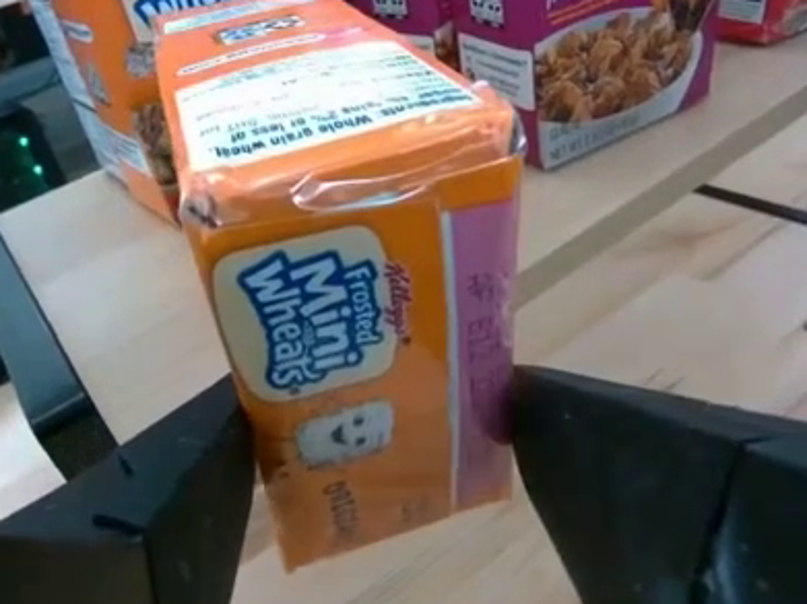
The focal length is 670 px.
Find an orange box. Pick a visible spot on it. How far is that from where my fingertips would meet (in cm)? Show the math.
Where the fingertips would meet: pixel (381, 401), depth ≈ 11.0 cm
Orange box: pixel (347, 151), depth ≈ 7.1 cm
Ahead = object depth - fingertip depth = 7.1 - 11.0 = -3.9 cm
Right of the fingertips ≈ -0.7 cm
Down from the fingertips ≈ -3.3 cm
Total distance = sqrt(ahead^2 + right^2 + down^2) = sqrt((-3.9)^2 + (-0.7)^2 + (-3.3)^2) = 5.2 cm
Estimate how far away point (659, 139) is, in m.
0.21
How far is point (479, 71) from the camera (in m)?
0.21
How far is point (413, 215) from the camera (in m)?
0.07
